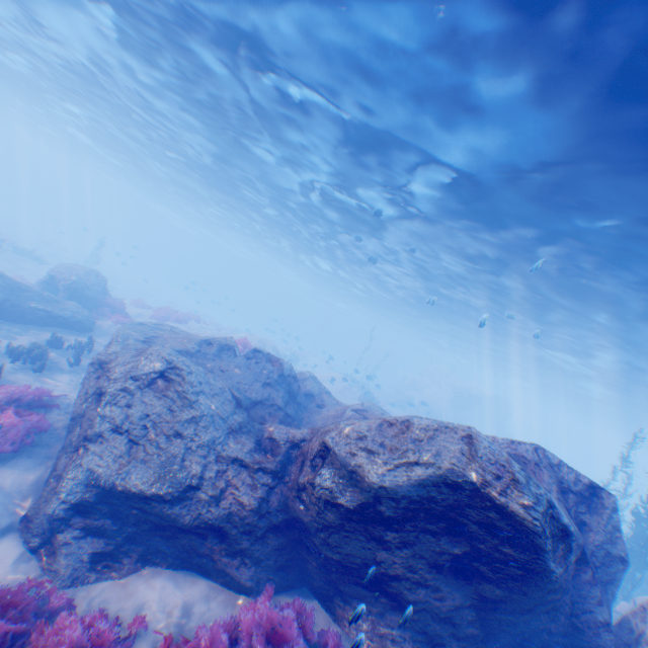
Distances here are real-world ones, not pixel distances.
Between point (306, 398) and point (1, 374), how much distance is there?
31.4 ft

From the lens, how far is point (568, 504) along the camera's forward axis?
654 centimetres

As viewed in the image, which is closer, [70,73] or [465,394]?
[70,73]

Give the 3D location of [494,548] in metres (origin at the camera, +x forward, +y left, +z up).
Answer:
(4.92, -2.59, -3.41)

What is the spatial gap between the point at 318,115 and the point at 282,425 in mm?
10924

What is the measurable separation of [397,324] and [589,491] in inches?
1841

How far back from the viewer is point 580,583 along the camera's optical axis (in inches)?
216

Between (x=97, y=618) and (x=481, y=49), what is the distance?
12329 millimetres

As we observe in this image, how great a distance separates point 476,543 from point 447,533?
432 millimetres

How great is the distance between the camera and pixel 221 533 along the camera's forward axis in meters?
6.09

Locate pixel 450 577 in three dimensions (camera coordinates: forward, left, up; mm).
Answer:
(5375, -2091, -4208)

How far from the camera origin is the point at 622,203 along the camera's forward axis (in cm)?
905

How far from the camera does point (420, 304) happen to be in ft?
105

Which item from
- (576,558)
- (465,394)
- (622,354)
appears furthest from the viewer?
(465,394)

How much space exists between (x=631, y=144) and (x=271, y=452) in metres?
10.7

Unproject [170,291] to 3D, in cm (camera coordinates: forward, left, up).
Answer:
(5953, 2818, 605)

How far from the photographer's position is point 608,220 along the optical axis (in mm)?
9891

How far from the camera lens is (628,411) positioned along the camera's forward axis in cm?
3212

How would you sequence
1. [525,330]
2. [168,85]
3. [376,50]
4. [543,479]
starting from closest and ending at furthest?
[543,479] < [376,50] < [168,85] < [525,330]

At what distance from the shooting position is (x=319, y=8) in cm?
797

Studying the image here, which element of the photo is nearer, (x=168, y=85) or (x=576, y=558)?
(x=576, y=558)

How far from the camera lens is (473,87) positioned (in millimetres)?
7961

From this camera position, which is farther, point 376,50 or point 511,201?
point 511,201
